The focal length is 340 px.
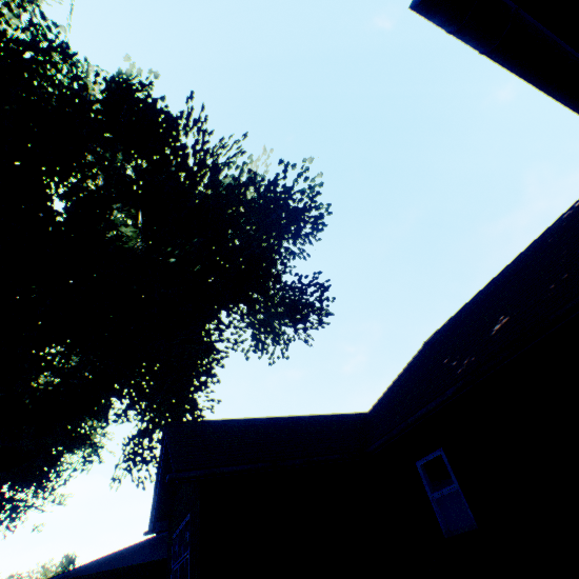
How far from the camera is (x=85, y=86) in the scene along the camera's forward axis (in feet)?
52.8

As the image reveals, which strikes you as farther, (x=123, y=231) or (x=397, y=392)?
(x=123, y=231)

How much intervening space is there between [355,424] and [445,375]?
5.25 meters

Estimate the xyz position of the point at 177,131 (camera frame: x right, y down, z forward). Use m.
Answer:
(-5.03, -7.15, 15.32)

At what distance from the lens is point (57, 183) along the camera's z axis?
12.3 metres

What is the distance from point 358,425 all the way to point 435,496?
467 centimetres

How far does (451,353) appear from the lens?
31.9 ft

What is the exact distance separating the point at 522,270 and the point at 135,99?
64.9 feet

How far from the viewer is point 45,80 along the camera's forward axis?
15.5 m

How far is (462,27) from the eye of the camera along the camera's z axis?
206 cm

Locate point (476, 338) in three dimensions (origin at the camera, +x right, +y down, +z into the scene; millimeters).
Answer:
(4911, 1282, 8624)

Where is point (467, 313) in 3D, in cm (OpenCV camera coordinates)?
(645, 85, 1185)

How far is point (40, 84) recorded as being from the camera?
15.1 m

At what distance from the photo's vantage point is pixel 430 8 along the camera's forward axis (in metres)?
1.97

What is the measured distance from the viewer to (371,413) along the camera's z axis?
44.6 feet

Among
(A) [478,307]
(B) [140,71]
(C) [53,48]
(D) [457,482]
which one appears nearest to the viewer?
(D) [457,482]

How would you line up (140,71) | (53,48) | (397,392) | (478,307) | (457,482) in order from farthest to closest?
1. (140,71)
2. (53,48)
3. (397,392)
4. (478,307)
5. (457,482)

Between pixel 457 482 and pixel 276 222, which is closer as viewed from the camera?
pixel 457 482

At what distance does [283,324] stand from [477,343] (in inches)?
418

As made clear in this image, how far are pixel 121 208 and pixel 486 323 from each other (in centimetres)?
1893

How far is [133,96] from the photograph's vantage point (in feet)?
58.8

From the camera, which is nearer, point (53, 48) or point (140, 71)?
point (53, 48)

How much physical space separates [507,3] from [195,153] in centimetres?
1684
